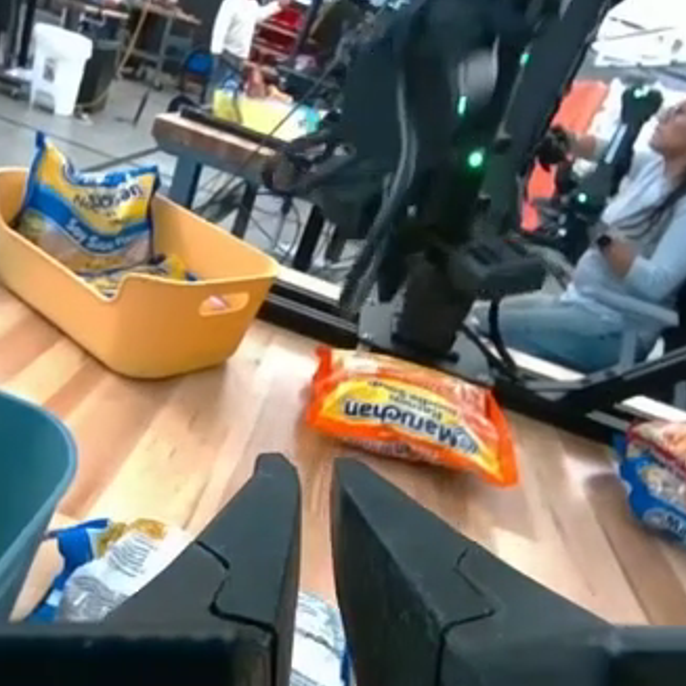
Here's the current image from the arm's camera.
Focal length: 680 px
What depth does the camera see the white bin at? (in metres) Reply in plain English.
Roughly 5.442 m from the viewpoint.

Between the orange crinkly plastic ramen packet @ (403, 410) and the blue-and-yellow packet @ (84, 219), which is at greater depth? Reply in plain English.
It would be the blue-and-yellow packet.

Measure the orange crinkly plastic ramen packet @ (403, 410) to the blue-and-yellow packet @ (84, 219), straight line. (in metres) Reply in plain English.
0.275 m or so.

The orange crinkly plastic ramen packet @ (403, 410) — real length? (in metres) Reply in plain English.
0.140 m, roughly.

